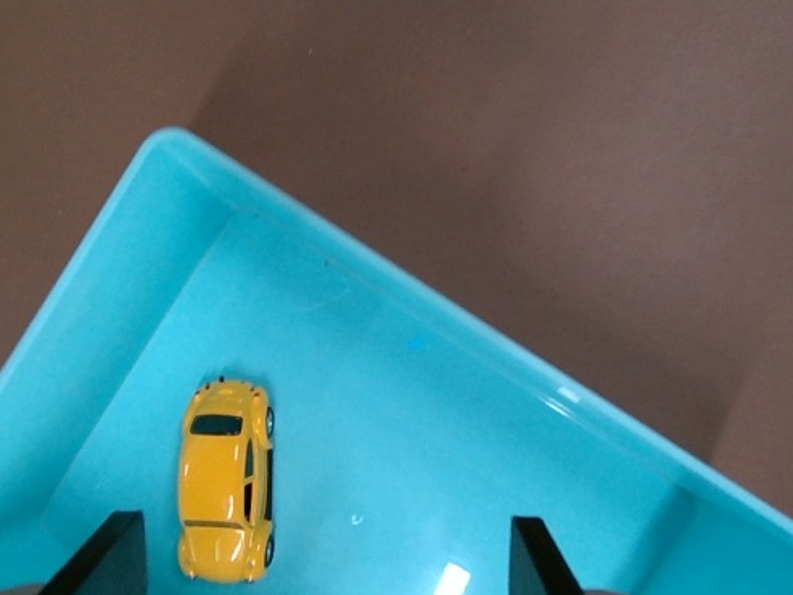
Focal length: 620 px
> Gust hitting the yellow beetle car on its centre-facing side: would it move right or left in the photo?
left
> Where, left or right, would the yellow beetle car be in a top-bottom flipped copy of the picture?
left
